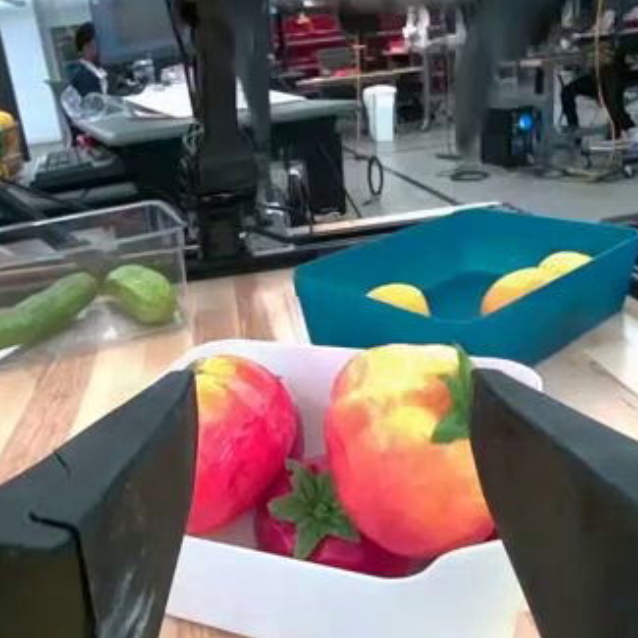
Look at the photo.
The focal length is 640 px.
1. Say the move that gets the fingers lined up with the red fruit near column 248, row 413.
left: 0.021 meters, then down: 0.104 meters
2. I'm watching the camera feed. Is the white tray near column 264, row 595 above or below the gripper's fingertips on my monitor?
below
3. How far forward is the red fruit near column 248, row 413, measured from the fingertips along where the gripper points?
0.167 meters
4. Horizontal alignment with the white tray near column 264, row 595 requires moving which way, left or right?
left
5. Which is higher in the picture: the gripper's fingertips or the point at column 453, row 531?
the gripper's fingertips
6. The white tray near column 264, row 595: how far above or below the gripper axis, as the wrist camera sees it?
down: 0.149 meters
